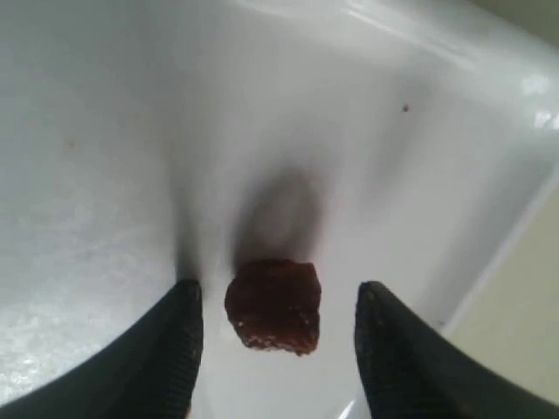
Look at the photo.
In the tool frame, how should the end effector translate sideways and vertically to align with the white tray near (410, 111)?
3.6 centimeters right, 5.2 centimeters up

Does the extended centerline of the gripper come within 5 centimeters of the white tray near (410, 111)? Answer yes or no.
no

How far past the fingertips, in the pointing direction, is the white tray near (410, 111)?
1.3 centimeters

